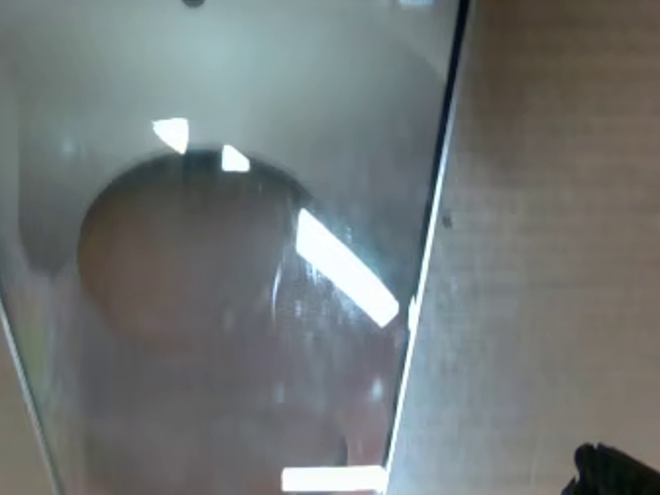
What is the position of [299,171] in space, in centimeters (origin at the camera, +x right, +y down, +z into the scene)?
(-0.5, -1.2, 10.4)

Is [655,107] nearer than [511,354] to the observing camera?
Yes

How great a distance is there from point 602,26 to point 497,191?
32 mm

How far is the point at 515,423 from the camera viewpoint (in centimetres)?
16.1

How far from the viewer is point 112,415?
0.429 feet

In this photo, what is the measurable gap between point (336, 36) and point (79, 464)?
109 mm

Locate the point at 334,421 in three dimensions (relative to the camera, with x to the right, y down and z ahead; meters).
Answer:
(0.001, 0.038, 0.139)

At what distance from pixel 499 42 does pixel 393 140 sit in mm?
24

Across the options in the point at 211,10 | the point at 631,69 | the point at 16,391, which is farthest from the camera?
the point at 16,391

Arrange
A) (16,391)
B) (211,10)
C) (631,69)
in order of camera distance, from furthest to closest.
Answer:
(16,391)
(631,69)
(211,10)

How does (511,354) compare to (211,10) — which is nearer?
(211,10)

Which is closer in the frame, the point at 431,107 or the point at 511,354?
the point at 431,107

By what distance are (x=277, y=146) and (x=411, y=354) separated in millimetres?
63

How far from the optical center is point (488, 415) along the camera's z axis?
0.157m

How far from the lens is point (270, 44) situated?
91 mm

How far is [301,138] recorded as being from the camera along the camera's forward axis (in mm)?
100

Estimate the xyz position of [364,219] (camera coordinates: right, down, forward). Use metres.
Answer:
(0.006, -0.005, 0.111)

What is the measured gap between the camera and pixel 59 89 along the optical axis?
0.295 feet

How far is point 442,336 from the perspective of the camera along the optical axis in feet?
0.462

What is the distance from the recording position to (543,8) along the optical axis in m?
0.104

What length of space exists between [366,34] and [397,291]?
0.160 ft

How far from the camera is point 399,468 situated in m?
0.165
